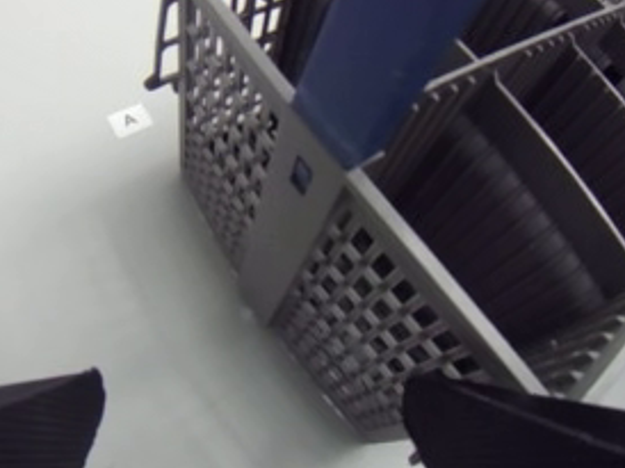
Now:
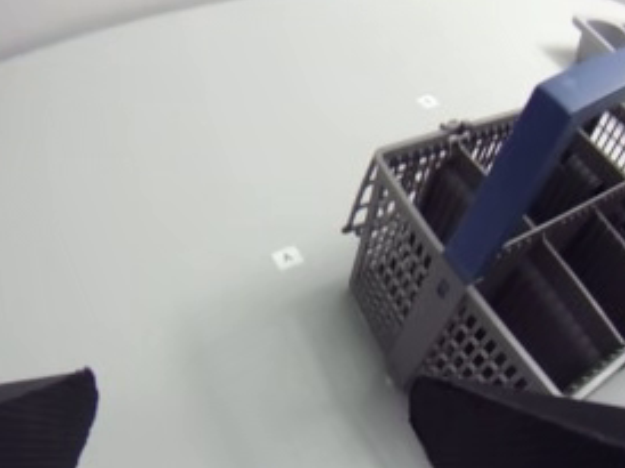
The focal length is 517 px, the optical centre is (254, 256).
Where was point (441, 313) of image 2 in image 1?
[307, 216]
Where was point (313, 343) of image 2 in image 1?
[134, 254]
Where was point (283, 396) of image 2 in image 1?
[90, 338]
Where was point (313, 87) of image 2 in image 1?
out of view
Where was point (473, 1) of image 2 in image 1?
out of view
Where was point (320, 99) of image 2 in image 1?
out of view
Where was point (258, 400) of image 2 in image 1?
[55, 347]
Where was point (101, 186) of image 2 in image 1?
out of view
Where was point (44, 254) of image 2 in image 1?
out of view
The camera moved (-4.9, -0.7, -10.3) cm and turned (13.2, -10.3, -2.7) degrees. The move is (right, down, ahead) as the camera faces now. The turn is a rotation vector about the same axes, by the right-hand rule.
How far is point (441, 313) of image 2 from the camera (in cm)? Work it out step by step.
Same point in image 1: (307, 216)
Lens distortion: too large to triangulate
Depth by eye ≈ 22.2 cm
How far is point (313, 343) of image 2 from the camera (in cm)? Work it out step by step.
Same point in image 1: (134, 254)
Lens distortion: small
Without the rotation = (134, 254) rotated by (-13.2, 10.3, 2.7) degrees = (225, 370)
Disparity in x = 225 − 313 = -88 px
Pixels from centre = 225 − 254 = -29 px
Depth = (focal length × move right − pixels from centre × move ahead) / disparity = (517 × (-4.9) − (-29) × (-10.3)) / (-88) = (-2533.3 − 298.7) / (-88) = -2832 / (-88) = 32.2 cm
